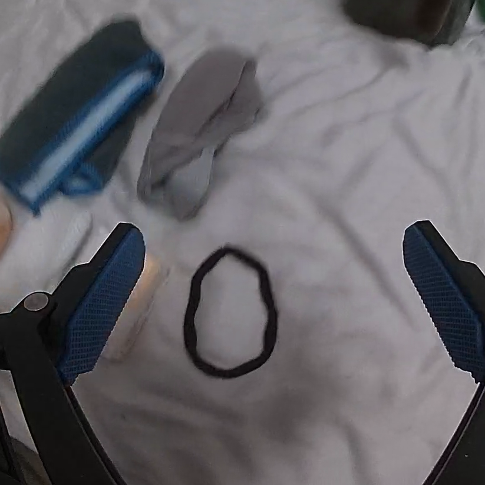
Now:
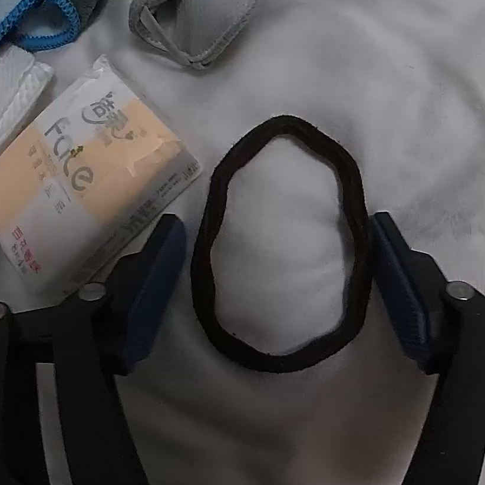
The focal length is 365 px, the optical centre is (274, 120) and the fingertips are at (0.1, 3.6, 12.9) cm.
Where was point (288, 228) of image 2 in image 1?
[234, 305]
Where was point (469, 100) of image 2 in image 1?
[338, 227]
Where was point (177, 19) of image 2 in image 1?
[165, 190]
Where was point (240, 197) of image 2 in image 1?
[207, 289]
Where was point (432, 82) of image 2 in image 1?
[316, 218]
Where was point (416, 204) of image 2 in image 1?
[302, 290]
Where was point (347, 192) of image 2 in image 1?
[264, 286]
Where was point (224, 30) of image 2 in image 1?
[194, 202]
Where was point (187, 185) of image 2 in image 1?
[176, 285]
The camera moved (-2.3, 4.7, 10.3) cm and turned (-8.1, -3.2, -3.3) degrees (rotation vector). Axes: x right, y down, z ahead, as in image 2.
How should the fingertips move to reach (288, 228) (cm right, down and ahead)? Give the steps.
Same point in image 1: (234, 305)
Lens distortion: too large to triangulate
Depth by eye ≈ 10.9 cm
Right of the camera = (x − centre x) × depth / focal length = (288 − 274) × 10.9 / 365 = 0.4 cm
Down from the camera = (y − centre y) × depth / focal length = (228 − 120) × 10.9 / 365 = 3.2 cm
From the fingertips = (right, down, depth) − fingertips = (0.4, 3.2, 10.9) − (0.1, 3.6, 12.9) = (0.3, -0.4, -2.0) cm
Would the fingertips close on that exact spot? yes
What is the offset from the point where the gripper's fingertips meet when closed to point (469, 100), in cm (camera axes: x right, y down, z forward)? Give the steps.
Same point in image 1: (338, 227)
Lens distortion: too large to triangulate
Depth by eye ≈ 12.4 cm
Right of the camera ≈ 7.4 cm
Down from the camera ≈ -0.8 cm
From the fingertips = (right, down, depth) − fingertips = (7.4, -0.8, 12.4) − (0.1, 3.6, 12.9) = (7.3, -4.4, -0.5) cm
Would the fingertips close on that exact spot? no
